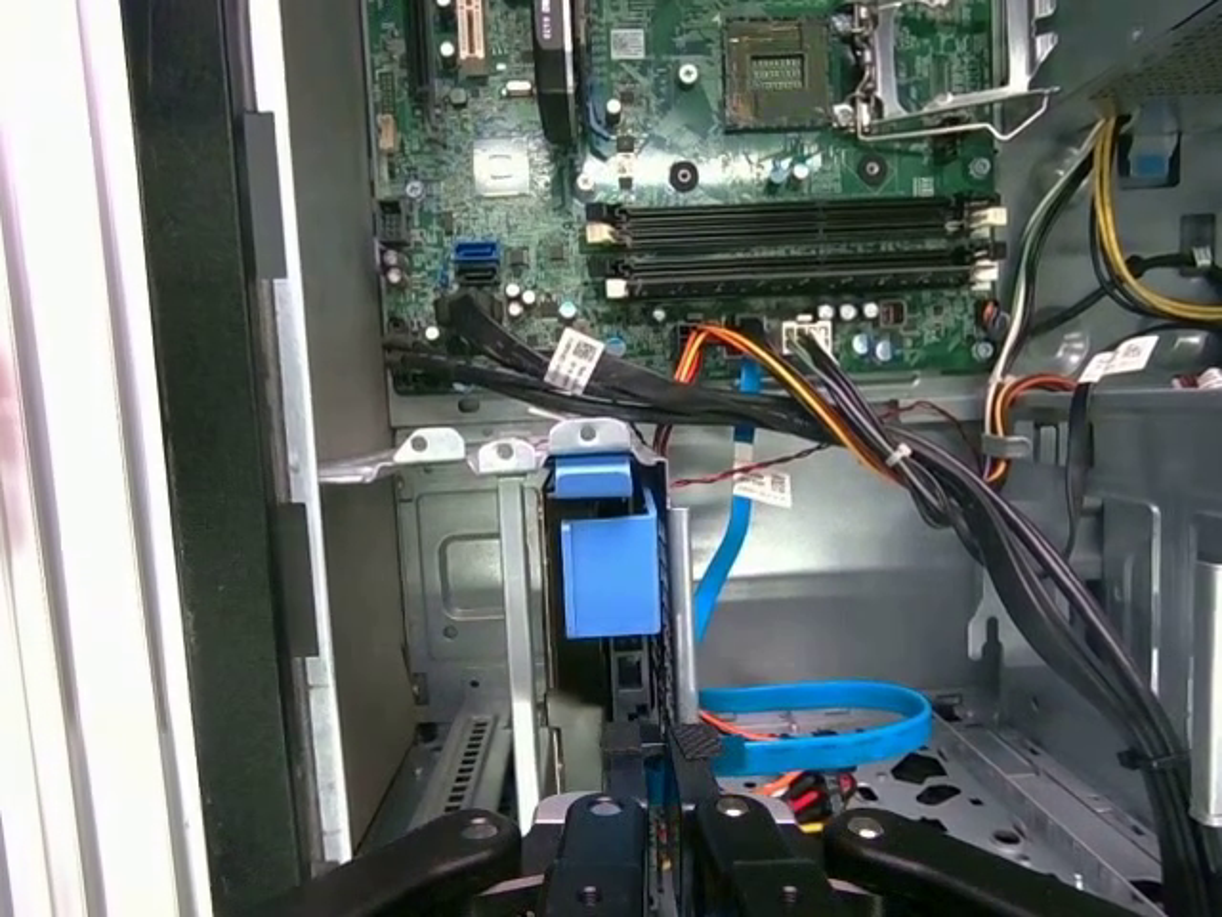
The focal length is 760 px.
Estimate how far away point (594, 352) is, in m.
0.228
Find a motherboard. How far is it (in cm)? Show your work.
Location: (642, 170)
Edge pixels: (375, 187), (993, 187)
Apparent span = 993 - 375 = 618 px
Actual span: about 24.4 cm
Distance from the camera = focal length * actual span / apparent span = 760 * 24.4 / 618 = 30.0 cm
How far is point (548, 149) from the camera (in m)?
0.294
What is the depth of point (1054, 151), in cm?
30.7
